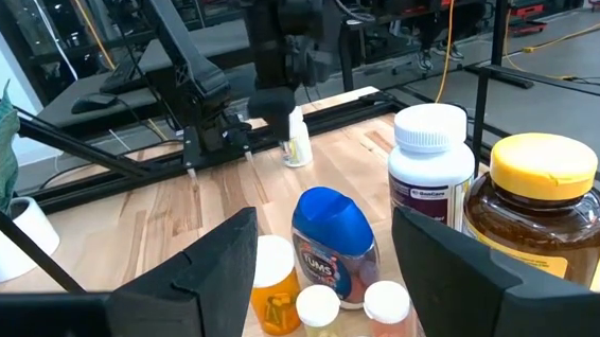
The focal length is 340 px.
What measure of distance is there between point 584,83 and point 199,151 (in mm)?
3016

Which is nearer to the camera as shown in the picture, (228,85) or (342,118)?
(228,85)

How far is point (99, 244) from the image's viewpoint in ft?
1.569

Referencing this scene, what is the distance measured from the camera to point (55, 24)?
9.668 ft

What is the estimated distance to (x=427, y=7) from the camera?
2.140 meters

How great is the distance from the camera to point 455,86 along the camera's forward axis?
2.939m

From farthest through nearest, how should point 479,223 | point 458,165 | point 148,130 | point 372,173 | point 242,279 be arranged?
point 148,130, point 372,173, point 458,165, point 479,223, point 242,279

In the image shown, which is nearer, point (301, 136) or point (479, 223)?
point (479, 223)

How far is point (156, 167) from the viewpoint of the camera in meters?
0.616

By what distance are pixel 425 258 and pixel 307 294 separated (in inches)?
5.70

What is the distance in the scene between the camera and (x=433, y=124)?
240 millimetres

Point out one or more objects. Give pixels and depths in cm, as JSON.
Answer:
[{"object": "small orange bottle", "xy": [275, 287], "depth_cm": 23.5}, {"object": "blue cap", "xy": [331, 225], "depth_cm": 23.2}]

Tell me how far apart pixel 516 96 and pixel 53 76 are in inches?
154.53

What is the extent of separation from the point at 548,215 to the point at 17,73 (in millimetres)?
3787

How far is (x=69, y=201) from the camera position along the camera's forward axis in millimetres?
581

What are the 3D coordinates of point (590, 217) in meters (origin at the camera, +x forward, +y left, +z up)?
(0.168, -0.143, -0.024)

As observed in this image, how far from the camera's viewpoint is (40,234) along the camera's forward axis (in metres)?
0.466

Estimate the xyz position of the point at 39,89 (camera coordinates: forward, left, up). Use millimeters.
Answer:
(3041, 2352, 713)
